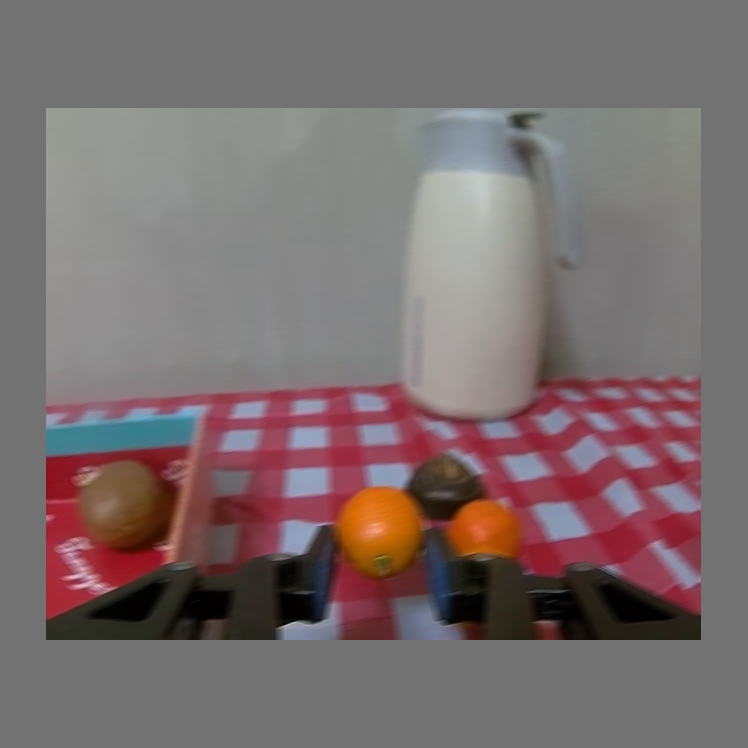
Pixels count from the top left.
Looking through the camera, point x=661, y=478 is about 280 millimeters away.
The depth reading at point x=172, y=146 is 383 millimeters.
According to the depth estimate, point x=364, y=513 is 137 millimeters from the camera.
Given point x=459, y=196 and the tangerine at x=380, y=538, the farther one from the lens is point x=459, y=196.
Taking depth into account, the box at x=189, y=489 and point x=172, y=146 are 367 millimeters apart.
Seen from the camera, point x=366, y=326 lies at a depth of 466 millimeters.
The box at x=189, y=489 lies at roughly 184 millimeters from the camera.
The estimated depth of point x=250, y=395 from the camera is 424 millimeters.
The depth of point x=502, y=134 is 299 millimeters.
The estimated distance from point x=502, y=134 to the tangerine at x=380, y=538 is 303 millimeters.
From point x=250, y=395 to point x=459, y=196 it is 260 millimeters.
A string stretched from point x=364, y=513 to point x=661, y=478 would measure 262 millimeters.
